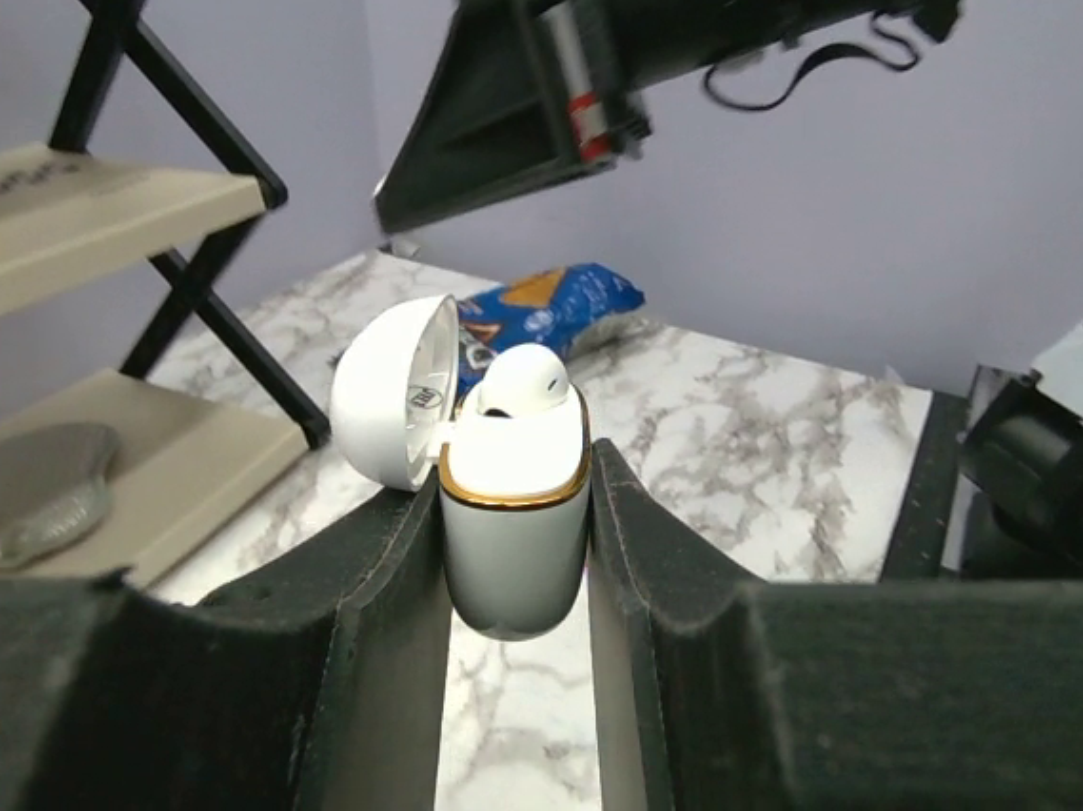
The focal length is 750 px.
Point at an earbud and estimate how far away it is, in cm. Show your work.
Position in the image: (526, 381)
Opposite edges: (478, 391), (565, 369)
Apparent span = √((565 − 478)² + (391 − 369)²) = 90 px
Actual span ≈ 1.6 cm
Depth = focal length × actual span / apparent span = 750 × 1.6 / 90 = 13.3 cm
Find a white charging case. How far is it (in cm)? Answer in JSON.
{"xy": [514, 473], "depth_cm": 11.0}
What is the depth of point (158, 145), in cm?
72.8
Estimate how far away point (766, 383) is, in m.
0.71
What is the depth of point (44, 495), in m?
0.51
